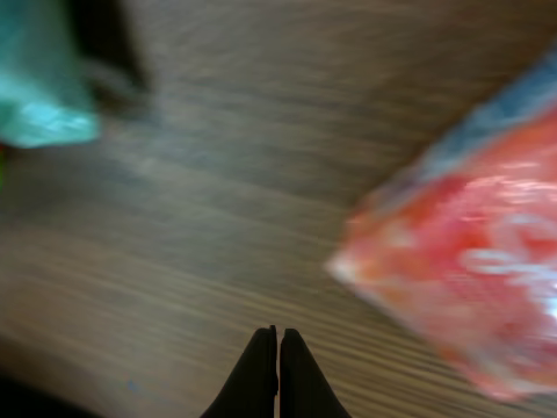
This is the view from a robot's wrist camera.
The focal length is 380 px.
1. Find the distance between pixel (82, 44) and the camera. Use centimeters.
9.7
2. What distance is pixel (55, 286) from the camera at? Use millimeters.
185
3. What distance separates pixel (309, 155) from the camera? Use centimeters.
9.5
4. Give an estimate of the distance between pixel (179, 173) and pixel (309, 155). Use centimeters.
4.2
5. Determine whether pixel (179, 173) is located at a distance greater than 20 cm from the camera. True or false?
False.
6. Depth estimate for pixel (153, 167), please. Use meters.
0.115
